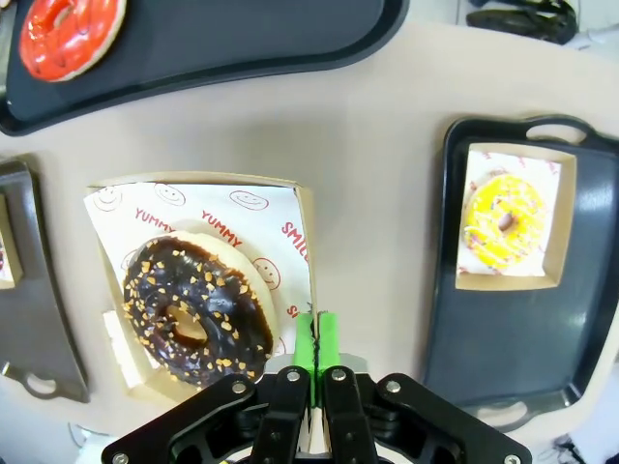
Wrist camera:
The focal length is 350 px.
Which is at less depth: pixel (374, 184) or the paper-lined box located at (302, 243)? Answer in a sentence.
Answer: The paper-lined box located at (302, 243) is closer.
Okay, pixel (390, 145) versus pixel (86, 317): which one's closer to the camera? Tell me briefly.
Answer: Closer: pixel (390, 145)
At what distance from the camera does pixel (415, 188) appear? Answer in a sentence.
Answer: It's about 34.3 centimeters away.
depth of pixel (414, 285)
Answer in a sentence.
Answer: I'd estimate 37.3 centimeters.
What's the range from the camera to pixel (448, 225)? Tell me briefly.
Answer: 32.5 centimeters, roughly.
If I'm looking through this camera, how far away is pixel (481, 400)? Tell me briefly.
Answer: Approximately 41.5 centimeters.
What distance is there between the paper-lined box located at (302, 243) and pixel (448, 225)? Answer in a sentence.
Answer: It comes to 22.7 centimeters.
